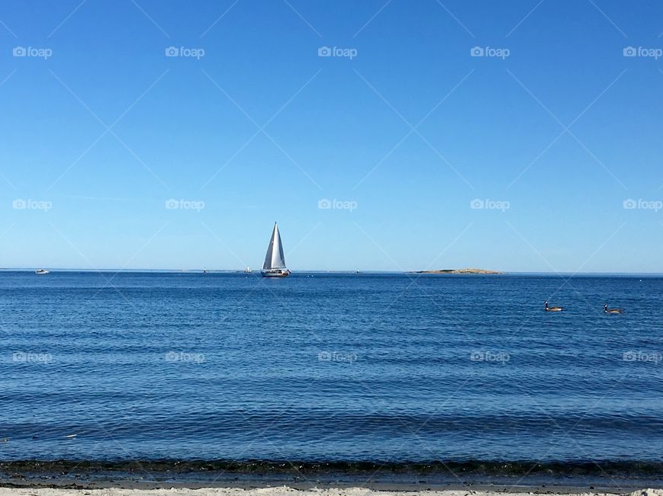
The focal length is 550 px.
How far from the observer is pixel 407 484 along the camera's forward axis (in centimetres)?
1624

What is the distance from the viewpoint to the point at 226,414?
76.7 ft

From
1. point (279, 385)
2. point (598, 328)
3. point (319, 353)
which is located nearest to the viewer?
point (279, 385)

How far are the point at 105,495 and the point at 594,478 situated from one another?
46.3 ft

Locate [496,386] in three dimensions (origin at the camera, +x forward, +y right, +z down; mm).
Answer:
(29062, 8644, 7310)

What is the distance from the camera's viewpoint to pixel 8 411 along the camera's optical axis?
2320 cm

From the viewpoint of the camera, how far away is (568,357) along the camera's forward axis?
3925cm

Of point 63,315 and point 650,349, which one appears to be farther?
point 63,315

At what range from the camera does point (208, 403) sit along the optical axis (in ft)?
82.0

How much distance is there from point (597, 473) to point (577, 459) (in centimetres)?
115

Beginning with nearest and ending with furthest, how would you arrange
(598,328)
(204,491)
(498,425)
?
(204,491) → (498,425) → (598,328)

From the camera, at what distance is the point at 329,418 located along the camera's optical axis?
2291 cm

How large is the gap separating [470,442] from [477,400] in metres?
6.30

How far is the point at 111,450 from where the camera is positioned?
61.5ft

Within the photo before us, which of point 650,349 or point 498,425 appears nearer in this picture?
point 498,425

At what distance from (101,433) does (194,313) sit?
56902mm

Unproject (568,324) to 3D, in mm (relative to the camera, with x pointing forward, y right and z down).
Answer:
(62315, 26531, 8694)

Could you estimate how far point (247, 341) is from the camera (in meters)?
46.5

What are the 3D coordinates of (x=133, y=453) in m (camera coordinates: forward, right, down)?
(18.47, -6.67, 6.97)

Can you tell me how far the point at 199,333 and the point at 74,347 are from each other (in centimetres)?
1321

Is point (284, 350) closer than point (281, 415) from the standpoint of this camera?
No

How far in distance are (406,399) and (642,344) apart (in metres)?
30.9

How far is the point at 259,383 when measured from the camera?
29.3m
